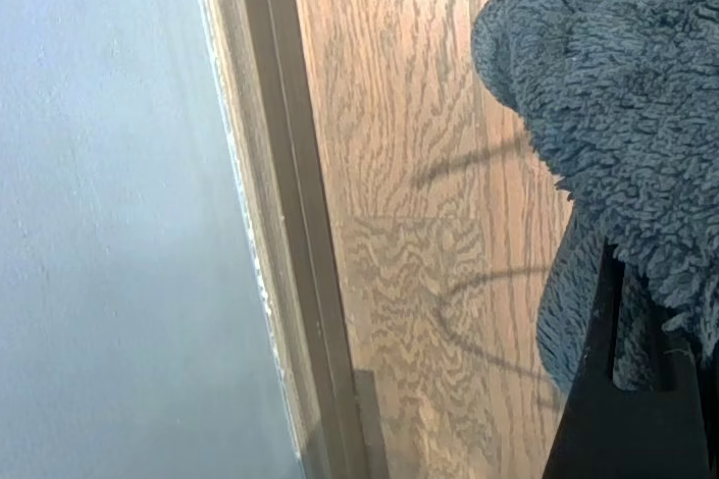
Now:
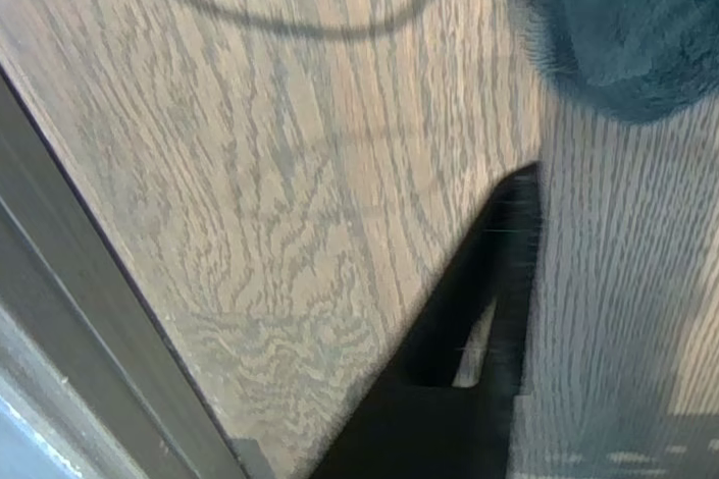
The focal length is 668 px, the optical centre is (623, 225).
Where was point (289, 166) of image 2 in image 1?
[444, 74]
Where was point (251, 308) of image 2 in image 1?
[397, 211]
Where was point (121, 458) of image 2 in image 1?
[296, 311]
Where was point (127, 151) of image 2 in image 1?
[348, 65]
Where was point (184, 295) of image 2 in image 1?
[354, 197]
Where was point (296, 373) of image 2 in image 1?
[418, 285]
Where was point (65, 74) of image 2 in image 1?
[329, 7]
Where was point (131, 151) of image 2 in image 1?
[350, 65]
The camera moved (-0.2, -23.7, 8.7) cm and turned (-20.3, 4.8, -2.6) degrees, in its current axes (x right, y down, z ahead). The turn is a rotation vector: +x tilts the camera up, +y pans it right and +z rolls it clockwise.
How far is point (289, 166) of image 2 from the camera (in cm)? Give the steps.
Same point in image 1: (444, 74)
Lens distortion: small
Without the rotation = (444, 74) rotated by (20.3, -4.8, 2.6) degrees = (360, -231)
Parallax in y = -231 - 166 = -397 px
Pixels from centre = -231 - 225 = -456 px
Depth = (focal length * move down - pixels from centre * move ahead) / parallax = (668 * (-23.7) - (-456) * 8.7) / (-397) = (-15831.6 - (-3967.2)) / (-397) = -11864.4 / (-397) = 29.9 cm
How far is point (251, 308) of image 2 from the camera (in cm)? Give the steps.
Same point in image 1: (397, 211)
Lens distortion: small
Without the rotation = (397, 211) rotated by (20.3, -4.8, 2.6) degrees = (318, -57)
Parallax in y = -57 - 308 = -365 px
Pixels from centre = -57 - 225 = -282 px
Depth = (focal length * move down - pixels from centre * move ahead) / parallax = (668 * (-23.7) - (-282) * 8.7) / (-365) = (-15831.6 - (-2453.4)) / (-365) = -13378.2 / (-365) = 36.7 cm
